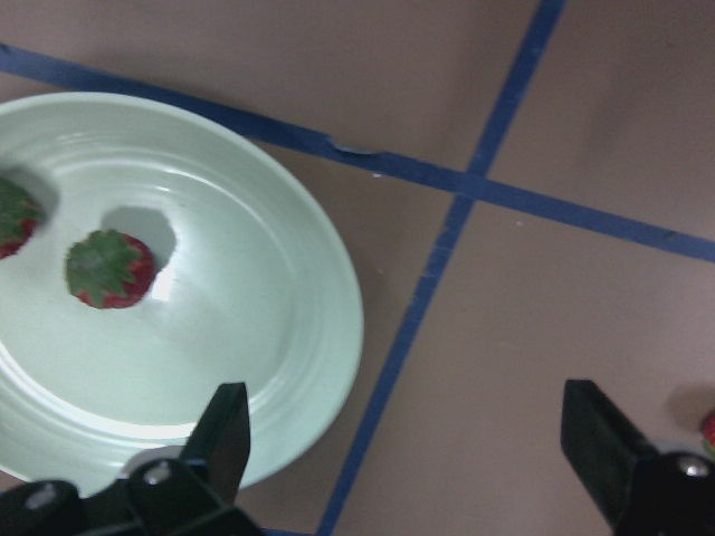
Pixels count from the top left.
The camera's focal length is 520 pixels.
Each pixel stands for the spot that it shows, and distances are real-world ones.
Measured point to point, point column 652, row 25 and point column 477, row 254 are 0.11 meters apart.
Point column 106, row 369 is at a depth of 0.24 meters.
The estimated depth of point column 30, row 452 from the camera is 0.25 meters.
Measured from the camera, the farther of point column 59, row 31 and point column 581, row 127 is point column 581, row 127.
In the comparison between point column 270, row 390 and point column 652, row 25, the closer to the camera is point column 652, row 25.
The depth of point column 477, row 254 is 0.24 meters.
